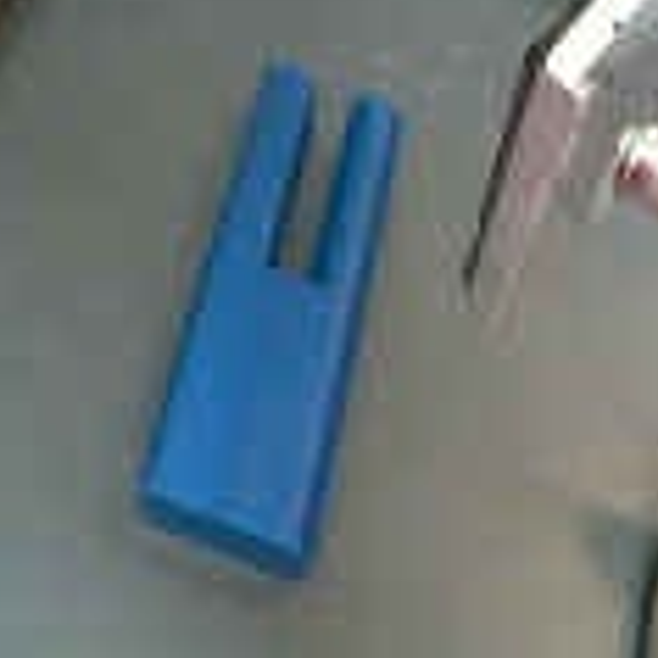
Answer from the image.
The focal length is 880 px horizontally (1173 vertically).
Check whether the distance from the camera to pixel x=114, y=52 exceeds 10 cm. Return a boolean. true
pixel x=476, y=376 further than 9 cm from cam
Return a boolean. true
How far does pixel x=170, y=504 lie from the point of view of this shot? 18.9 cm
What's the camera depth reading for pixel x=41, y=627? 19.0 cm
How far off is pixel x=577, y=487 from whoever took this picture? 21.6 cm
